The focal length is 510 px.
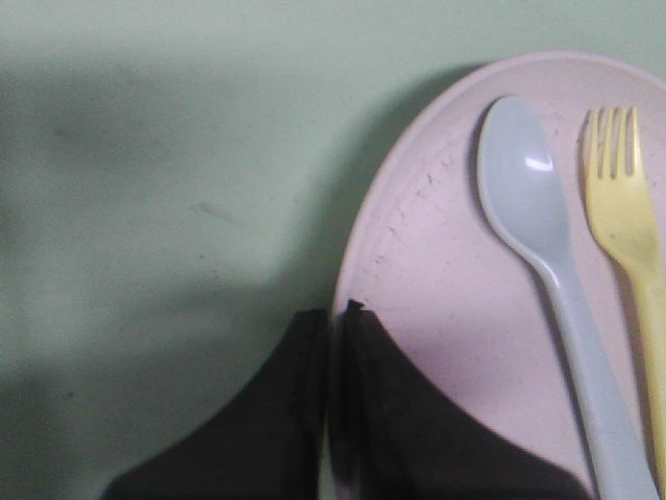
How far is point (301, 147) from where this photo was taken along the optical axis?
0.15 meters

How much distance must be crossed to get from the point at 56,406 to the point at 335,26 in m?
0.13

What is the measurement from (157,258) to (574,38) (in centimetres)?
19.5

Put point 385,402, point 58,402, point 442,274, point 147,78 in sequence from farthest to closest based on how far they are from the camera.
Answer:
1. point 442,274
2. point 147,78
3. point 58,402
4. point 385,402

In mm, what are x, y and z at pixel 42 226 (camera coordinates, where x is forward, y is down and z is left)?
(121, 0, 68)

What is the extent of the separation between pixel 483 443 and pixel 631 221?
15.5 cm

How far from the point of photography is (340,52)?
0.545 ft

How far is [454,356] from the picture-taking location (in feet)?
0.52

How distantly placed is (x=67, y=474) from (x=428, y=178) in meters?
0.12

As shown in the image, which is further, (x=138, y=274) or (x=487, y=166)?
(x=487, y=166)

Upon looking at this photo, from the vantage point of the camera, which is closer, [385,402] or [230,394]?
[385,402]

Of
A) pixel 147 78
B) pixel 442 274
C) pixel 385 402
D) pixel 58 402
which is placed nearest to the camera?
pixel 385 402

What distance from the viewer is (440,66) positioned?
0.18m

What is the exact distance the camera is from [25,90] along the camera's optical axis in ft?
0.41

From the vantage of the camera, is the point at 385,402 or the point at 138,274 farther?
the point at 138,274

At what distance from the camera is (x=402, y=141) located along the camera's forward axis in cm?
14.7

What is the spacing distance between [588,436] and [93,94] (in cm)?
18.6

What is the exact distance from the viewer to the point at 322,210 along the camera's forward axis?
0.498ft

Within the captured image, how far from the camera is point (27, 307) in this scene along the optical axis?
11.6 centimetres

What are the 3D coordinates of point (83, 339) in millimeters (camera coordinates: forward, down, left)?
(120, 26, 58)

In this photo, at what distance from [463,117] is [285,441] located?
0.13 m

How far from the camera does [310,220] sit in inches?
5.89

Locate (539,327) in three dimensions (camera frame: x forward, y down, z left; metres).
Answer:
(0.174, 0.034, -0.070)
